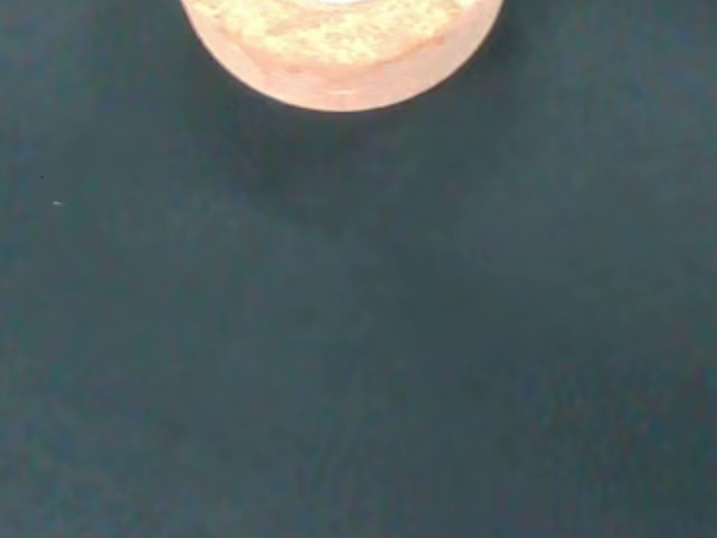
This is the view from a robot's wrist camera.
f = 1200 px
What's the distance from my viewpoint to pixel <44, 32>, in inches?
Roughly 11.2 in from the viewpoint.
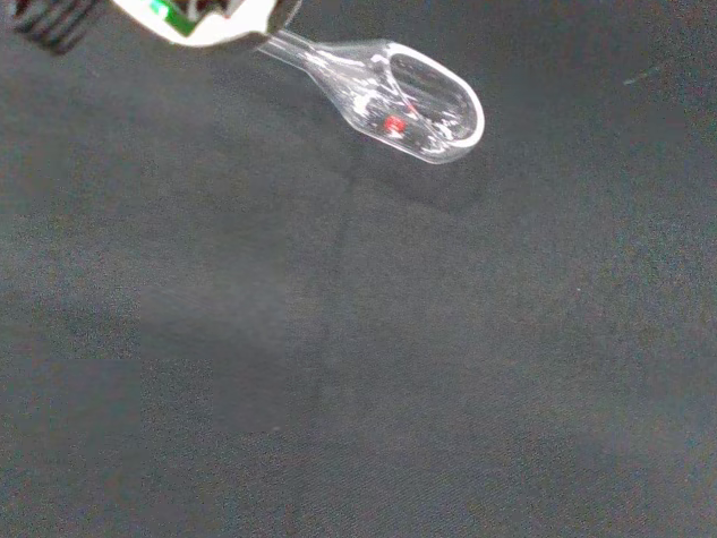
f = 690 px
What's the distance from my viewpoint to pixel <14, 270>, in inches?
Roughly 8.8 in from the viewpoint.
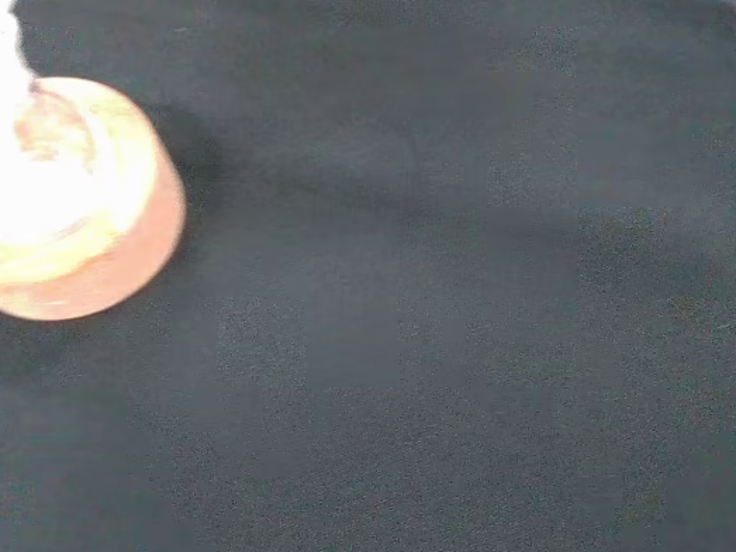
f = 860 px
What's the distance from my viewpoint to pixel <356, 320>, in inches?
Roughly 11.3 in from the viewpoint.
